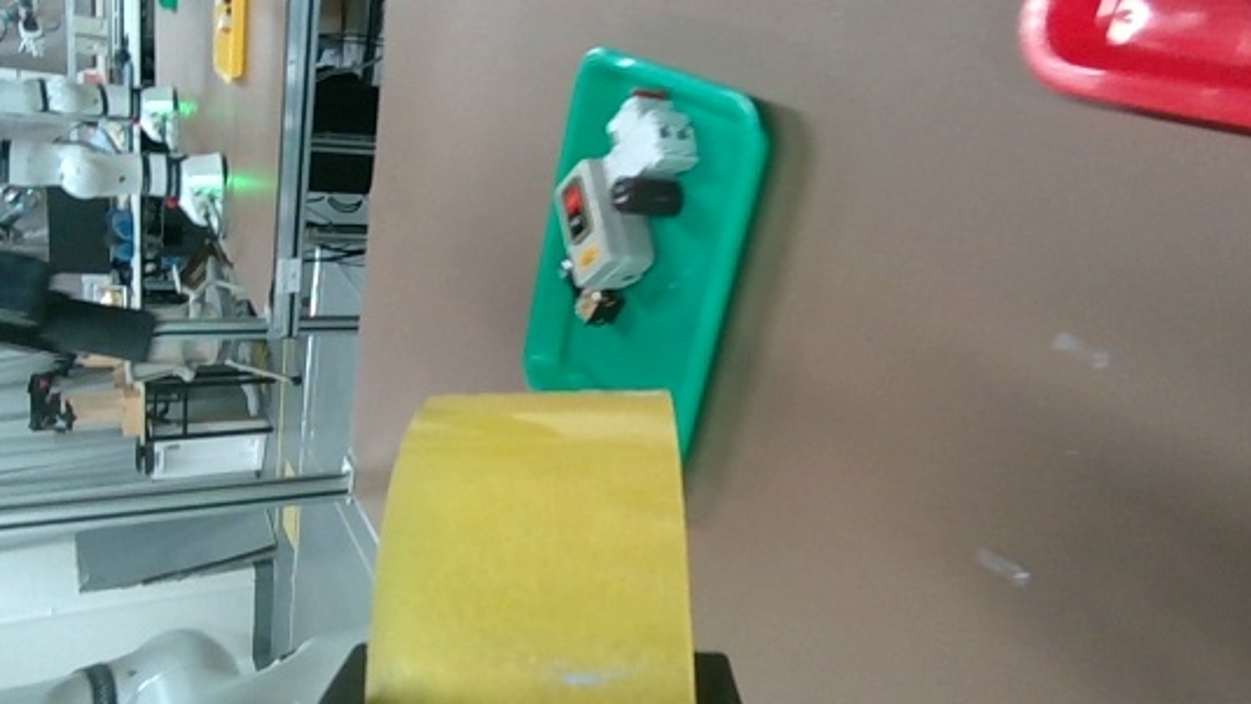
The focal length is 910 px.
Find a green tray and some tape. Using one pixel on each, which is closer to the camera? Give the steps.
Green tray: pixel (660, 342), depth ≈ 75.3 cm
Tape: pixel (531, 651), depth ≈ 13.0 cm
Comparison: 13.0 < 75.3
Closer to the camera: tape
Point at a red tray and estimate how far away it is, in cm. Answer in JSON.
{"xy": [1132, 24], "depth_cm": 41.9}
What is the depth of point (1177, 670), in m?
0.421
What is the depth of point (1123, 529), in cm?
44.0
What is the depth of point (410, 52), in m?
1.249
